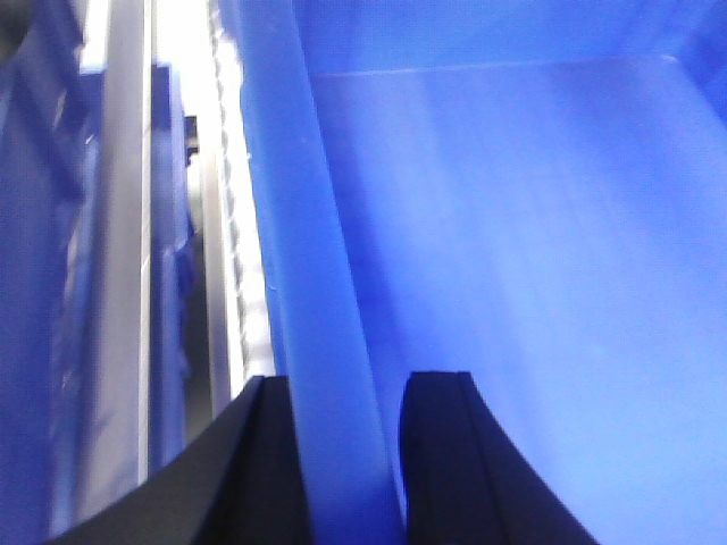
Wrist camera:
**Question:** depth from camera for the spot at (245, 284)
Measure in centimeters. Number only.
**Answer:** 40.6

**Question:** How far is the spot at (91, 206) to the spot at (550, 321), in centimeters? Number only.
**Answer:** 31.5

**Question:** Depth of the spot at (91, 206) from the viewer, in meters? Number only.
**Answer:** 0.401

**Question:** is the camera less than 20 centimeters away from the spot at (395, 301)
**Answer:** No.

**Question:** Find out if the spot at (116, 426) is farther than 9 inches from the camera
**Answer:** Yes.

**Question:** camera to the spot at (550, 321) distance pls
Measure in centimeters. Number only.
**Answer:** 28.7

